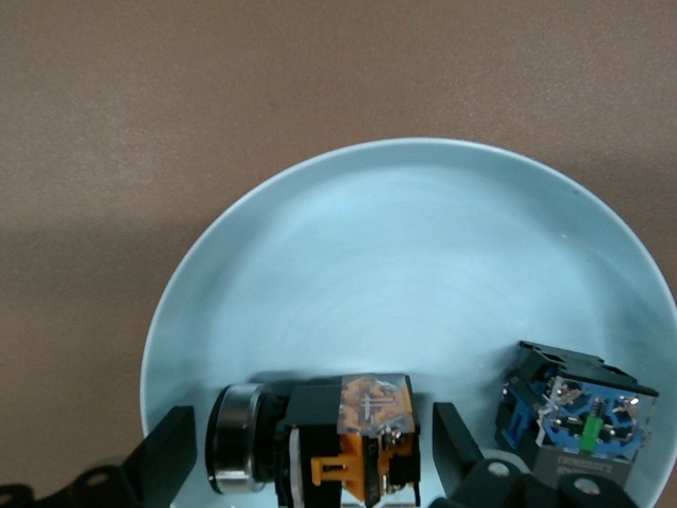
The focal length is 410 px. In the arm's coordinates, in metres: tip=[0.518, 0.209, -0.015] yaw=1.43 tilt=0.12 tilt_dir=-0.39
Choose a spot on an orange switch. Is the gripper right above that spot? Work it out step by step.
Orange switch: pixel (349, 423)
Going straight down, the gripper lands at: (316, 413)
Gap right in the image: about 0.014 m
Gap up in the image: about 0.018 m, ignoring height (the point only appears below the landing spot because of the viewpoint)
Image right, in the arm's axes = (cos(yaw), sin(yaw)) = (cos(1.43), sin(1.43)) = (0.140, 0.990)
Image up, in the arm's axes = (-sin(yaw), cos(yaw)) = (-0.990, 0.140)
Move = gap right * image right + gap up * image up = 0.014 * (0.140, 0.990) + 0.018 * (-0.990, 0.140) = (-0.016, 0.016) m
New position = tip + move = (0.518, 0.209) + (-0.016, 0.016) = (0.502, 0.225) m
Length of the move = sqrt((-0.016)^2 + 0.016^2) = 0.023 m
Lined up (within 0.02 m)? 0.023 >= 0.02, so no
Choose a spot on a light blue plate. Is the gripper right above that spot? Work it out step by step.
Light blue plate: pixel (402, 254)
Going straight down, the gripper lands at: (316, 413)
Gap right in the image: about 0.033 m
Gap up in the image: about 0.065 m
Image right, in the arm's axes = (cos(yaw), sin(yaw)) = (cos(1.43), sin(1.43)) = (0.140, 0.990)
Image up, in the arm's axes = (-sin(yaw), cos(yaw)) = (-0.990, 0.140)
Move = gap right * image right + gap up * image up = 0.033 * (0.140, 0.990) + 0.065 * (-0.990, 0.140) = (-0.060, 0.042) m
New position = tip + move = (0.518, 0.209) + (-0.060, 0.042) = (0.458, 0.251) m
Length of the move = sqrt((-0.060)^2 + 0.042^2) = 0.073 m
Lined up (within 0.02 m)? 0.073 >= 0.02, so no
